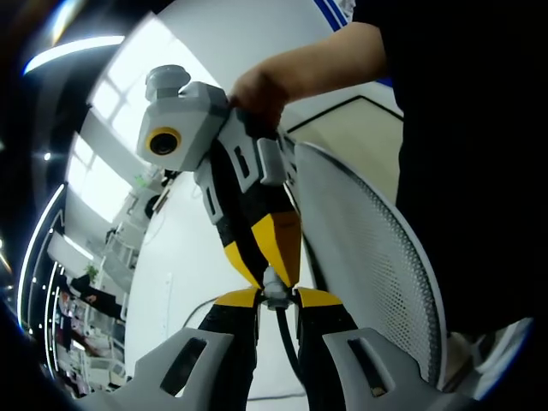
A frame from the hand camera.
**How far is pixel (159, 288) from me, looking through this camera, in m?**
Roughly 0.627 m.

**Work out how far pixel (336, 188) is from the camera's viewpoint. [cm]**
Roughly 20.7 cm.

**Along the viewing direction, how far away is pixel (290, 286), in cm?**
Roughly 10.9 cm.

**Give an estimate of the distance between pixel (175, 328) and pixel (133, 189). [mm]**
Roughly 3174 mm.

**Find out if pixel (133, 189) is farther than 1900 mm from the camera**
Yes.

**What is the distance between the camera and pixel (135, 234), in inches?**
Roughly 104.5 in.

